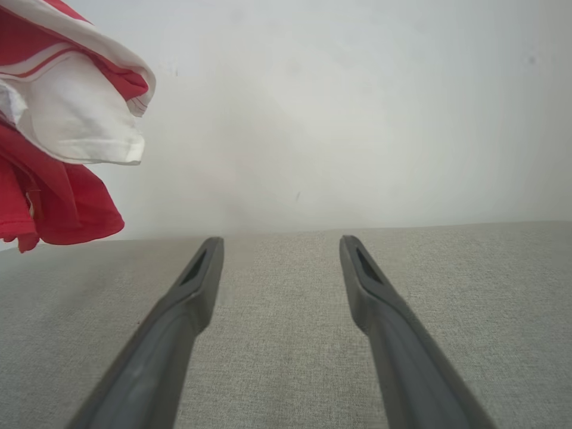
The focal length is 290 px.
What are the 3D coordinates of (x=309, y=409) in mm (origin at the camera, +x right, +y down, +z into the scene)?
(15, 123, 183)

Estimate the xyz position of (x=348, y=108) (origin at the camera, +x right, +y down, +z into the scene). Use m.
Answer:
(0.099, -0.168, 0.460)

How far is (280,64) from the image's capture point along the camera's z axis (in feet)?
1.481

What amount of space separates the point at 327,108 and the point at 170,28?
27.8 cm

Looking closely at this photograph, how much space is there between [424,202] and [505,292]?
0.880ft

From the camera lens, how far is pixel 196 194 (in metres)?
0.570

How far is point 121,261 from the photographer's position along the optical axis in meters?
0.384

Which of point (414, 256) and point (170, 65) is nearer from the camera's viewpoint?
point (414, 256)

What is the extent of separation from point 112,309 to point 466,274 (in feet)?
1.143

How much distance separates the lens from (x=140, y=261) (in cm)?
37.7

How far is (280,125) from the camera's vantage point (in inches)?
19.26

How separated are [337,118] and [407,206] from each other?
0.194m

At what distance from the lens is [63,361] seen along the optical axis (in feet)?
0.782

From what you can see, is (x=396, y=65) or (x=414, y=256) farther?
(x=396, y=65)

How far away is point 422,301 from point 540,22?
42.2cm

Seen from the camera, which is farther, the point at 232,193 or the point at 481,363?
the point at 232,193

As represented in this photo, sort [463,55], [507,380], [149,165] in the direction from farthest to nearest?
[149,165] → [463,55] → [507,380]

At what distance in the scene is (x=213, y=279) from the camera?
3.64 inches

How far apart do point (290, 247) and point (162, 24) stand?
1.330 feet

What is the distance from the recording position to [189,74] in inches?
18.91

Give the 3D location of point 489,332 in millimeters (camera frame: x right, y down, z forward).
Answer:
(153, 89, 215)

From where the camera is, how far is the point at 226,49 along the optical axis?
456 mm

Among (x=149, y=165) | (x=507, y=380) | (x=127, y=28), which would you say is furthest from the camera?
(x=149, y=165)
